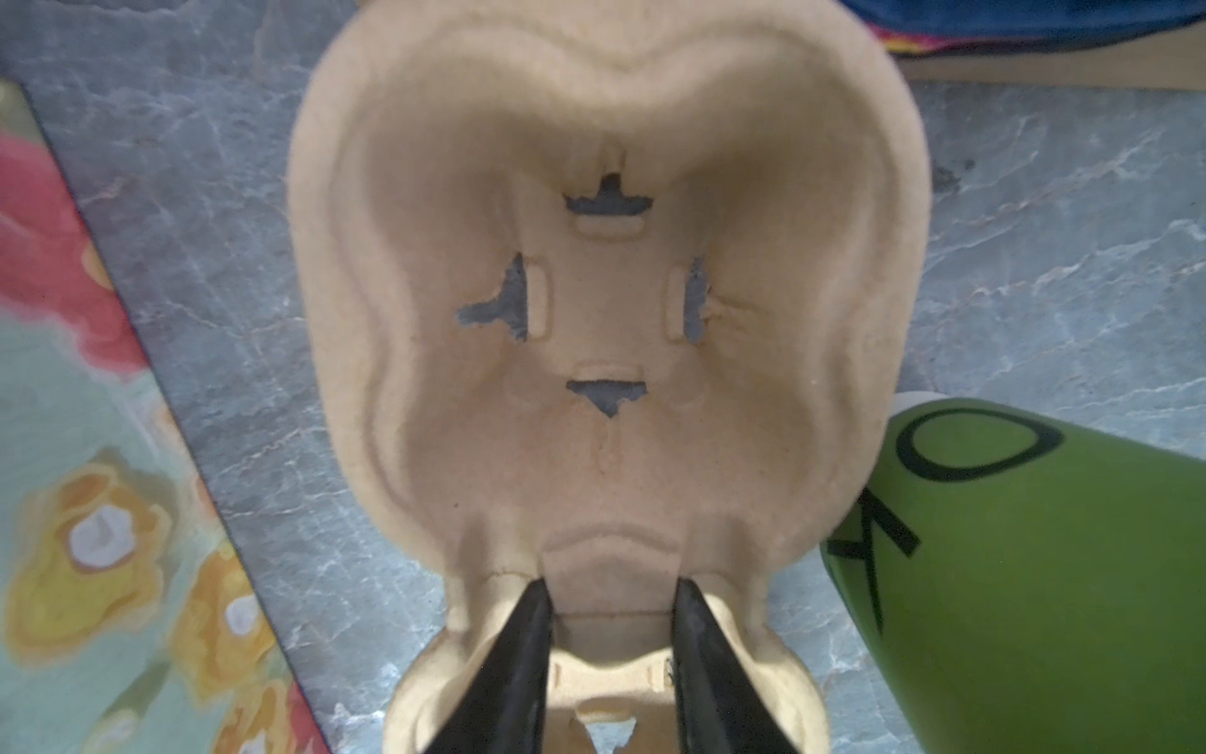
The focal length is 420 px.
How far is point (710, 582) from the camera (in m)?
0.089
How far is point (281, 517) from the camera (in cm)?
13.1
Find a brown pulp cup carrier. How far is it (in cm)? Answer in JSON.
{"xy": [609, 202], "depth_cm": 10.4}
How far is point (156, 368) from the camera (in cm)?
11.9
